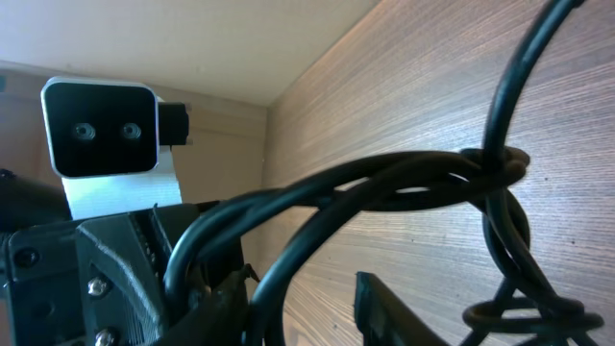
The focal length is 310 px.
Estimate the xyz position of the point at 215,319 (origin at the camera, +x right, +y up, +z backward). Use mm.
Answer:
(-18, -31, -65)

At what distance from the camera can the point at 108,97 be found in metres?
0.133

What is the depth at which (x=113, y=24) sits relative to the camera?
24.40 inches

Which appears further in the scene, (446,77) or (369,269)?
(369,269)

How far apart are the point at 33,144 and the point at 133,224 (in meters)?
0.947

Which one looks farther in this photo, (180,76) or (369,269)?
(180,76)

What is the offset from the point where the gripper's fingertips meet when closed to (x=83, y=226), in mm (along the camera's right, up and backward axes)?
(-86, 14, -26)

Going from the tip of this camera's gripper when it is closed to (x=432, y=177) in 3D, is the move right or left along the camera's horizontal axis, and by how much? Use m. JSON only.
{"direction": "right", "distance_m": 0.033}

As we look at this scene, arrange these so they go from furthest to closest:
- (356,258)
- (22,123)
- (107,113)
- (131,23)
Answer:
(22,123)
(131,23)
(356,258)
(107,113)

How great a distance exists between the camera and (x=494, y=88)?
1.027ft

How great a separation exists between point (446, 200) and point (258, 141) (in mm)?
959

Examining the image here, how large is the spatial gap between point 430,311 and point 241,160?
2.448ft

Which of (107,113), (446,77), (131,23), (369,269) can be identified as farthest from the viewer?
(131,23)

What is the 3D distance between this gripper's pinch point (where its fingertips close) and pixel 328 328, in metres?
0.532

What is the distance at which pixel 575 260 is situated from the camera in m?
0.239

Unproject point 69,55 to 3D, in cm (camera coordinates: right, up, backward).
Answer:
(-57.3, 28.6, -75.3)

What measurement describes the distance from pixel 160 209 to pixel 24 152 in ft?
3.092

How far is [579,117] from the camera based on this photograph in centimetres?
24.6

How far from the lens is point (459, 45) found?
0.358 metres

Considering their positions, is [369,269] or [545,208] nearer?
[545,208]

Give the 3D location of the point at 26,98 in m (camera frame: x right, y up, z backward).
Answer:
(-0.730, 0.194, -0.811)

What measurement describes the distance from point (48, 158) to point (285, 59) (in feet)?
2.245

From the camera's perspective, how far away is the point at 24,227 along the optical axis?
0.178m

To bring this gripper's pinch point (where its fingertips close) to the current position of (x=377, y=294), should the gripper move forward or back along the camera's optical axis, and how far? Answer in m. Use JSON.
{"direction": "back", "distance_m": 0.019}

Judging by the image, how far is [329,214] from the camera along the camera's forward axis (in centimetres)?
7.8

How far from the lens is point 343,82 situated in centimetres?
59.7

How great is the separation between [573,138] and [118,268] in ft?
1.048
